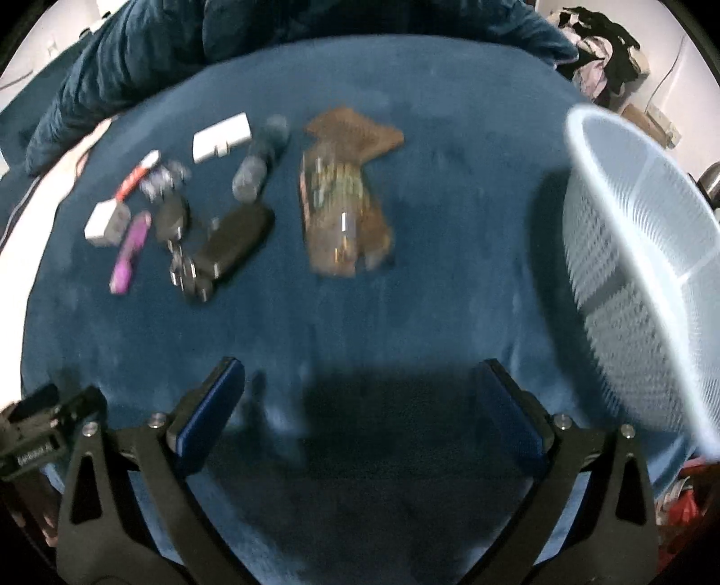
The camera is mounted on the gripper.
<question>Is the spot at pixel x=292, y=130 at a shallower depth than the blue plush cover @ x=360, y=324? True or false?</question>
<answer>False</answer>
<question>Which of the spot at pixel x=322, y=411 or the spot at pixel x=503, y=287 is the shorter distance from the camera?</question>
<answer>The spot at pixel x=322, y=411</answer>
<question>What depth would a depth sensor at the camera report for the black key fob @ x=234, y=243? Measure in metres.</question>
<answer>0.163 metres</answer>
